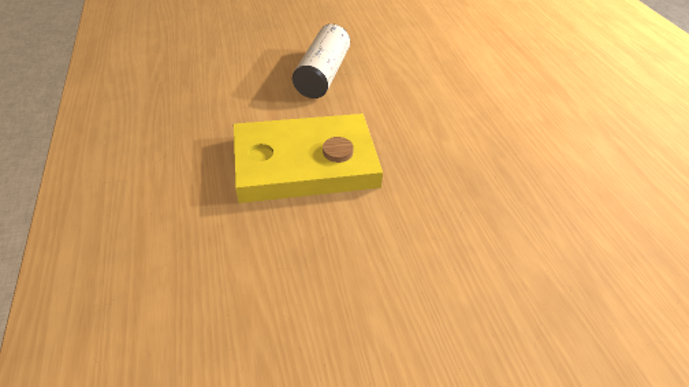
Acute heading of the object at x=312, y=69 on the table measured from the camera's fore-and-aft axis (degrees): 12
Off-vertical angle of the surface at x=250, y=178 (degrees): 89
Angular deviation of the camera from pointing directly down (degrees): 43
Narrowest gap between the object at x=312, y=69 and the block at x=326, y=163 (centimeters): 6.5
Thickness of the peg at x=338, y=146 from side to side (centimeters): 3.6
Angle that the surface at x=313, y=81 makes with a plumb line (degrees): 1
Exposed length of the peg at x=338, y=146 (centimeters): 0.9
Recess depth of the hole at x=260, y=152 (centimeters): 0.7
